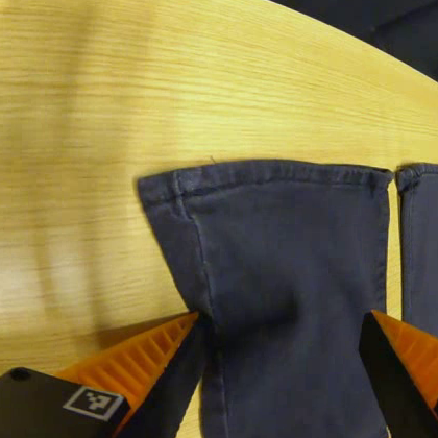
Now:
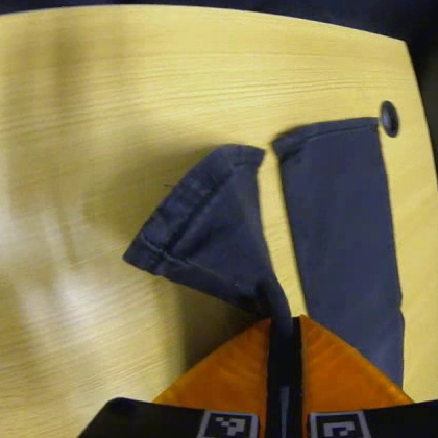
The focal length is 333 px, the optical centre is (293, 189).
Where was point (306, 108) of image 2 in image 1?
[409, 147]
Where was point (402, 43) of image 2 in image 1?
out of view
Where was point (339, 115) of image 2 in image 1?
[431, 159]
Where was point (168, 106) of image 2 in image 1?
[325, 120]
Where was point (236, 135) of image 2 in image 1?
[371, 161]
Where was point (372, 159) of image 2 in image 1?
out of view
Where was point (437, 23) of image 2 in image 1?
out of view
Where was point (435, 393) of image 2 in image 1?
out of view
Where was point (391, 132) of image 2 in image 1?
out of view
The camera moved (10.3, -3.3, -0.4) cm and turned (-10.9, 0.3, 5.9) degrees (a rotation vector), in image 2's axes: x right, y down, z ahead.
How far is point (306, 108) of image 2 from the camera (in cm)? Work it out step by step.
Match in image 1: (409, 147)
Lens distortion: too large to triangulate
Estimated depth ~ 32.6 cm
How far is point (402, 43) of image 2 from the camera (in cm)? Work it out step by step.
Match in image 1: out of view, so can't triangulate
Estimated depth ~ 52.0 cm
